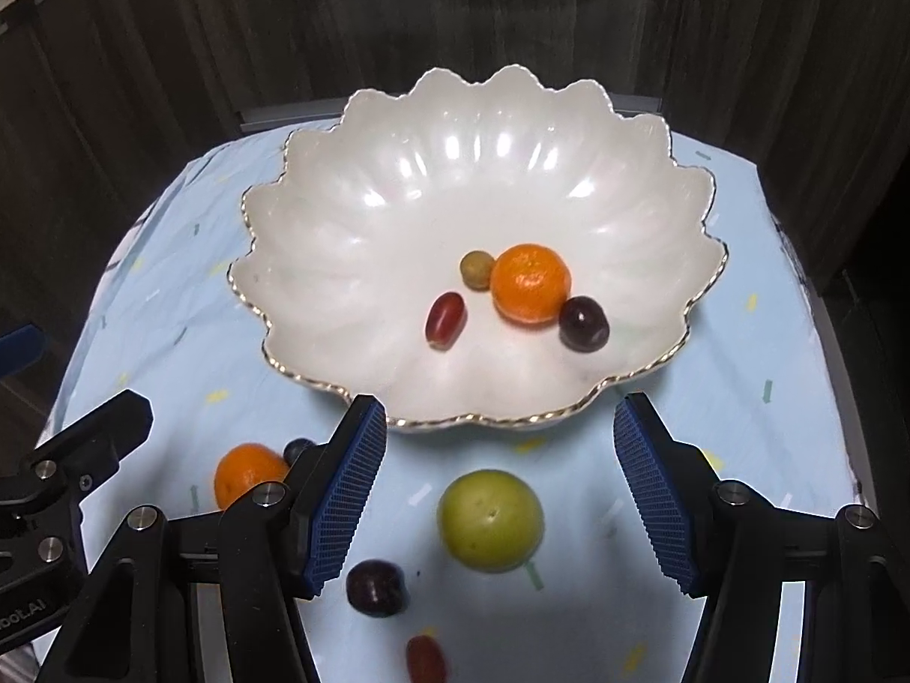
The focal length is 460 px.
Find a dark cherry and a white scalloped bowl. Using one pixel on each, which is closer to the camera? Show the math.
Dark cherry: pixel (582, 318), depth: about 24.3 cm
White scalloped bowl: pixel (373, 213), depth: about 32.8 cm
Depths: 24.3 < 32.8
Answer: dark cherry
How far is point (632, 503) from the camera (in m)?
0.206
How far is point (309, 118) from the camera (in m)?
0.556
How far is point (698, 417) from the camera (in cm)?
23.1
